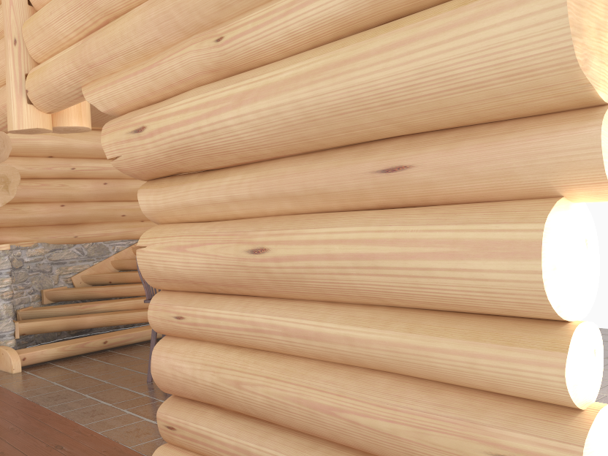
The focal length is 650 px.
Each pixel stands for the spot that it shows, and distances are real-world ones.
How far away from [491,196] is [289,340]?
51.4 inches

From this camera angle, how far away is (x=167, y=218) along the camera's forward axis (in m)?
4.39

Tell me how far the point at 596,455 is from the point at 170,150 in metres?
2.84

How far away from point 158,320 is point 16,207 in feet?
19.6

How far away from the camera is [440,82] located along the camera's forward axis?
8.25 feet

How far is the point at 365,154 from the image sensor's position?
303cm

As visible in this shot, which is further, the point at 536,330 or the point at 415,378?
the point at 415,378

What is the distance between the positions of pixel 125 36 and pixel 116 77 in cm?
34

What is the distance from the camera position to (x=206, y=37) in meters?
3.81

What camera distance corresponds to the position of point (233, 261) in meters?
3.58

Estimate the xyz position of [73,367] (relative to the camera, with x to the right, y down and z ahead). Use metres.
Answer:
(-2.75, 1.66, 7.71)

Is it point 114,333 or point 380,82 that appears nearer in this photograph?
point 380,82

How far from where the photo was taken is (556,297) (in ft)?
7.59

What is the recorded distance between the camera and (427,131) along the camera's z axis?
2854 millimetres

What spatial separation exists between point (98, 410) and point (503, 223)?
458 cm

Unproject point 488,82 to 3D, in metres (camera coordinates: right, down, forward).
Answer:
(0.68, -0.54, 2.39)

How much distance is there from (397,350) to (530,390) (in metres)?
0.59

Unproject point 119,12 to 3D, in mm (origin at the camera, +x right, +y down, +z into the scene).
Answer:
(-1373, -1602, 4756)

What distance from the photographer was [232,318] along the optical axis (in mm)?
3682

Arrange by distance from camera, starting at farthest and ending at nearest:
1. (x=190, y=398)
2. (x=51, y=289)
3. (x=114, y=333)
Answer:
(x=51, y=289) > (x=114, y=333) > (x=190, y=398)

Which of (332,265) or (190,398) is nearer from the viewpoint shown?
(332,265)

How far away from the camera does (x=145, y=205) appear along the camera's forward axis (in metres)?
4.52

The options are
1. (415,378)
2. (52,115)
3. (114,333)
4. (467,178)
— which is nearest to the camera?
(467,178)
